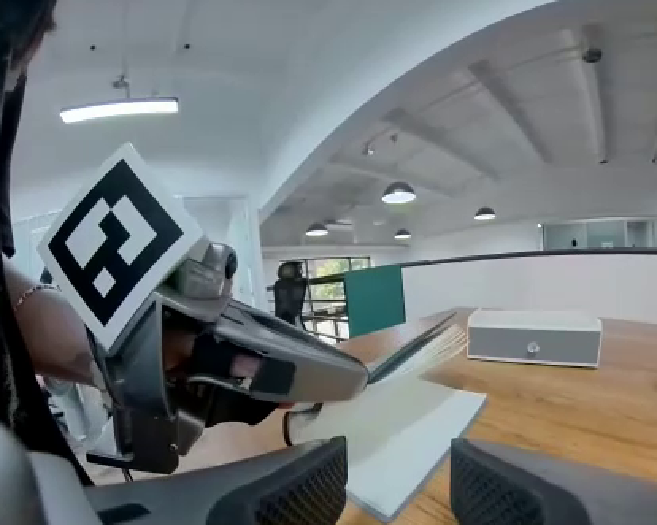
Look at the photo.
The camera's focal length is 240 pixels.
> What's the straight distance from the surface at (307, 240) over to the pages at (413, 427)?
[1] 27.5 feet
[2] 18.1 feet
[2] 18.1 feet
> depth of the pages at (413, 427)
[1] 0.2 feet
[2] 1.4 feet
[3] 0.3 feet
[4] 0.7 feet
[4] 0.7 feet
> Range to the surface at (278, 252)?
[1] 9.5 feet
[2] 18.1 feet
[2] 18.1 feet
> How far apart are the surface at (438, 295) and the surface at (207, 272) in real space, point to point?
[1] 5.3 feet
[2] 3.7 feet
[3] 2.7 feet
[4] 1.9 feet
[2] 3.7 feet
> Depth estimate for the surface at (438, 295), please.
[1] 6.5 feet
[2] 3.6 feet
[2] 3.6 feet
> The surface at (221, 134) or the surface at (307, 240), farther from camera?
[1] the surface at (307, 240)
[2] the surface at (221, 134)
[1] the surface at (307, 240)
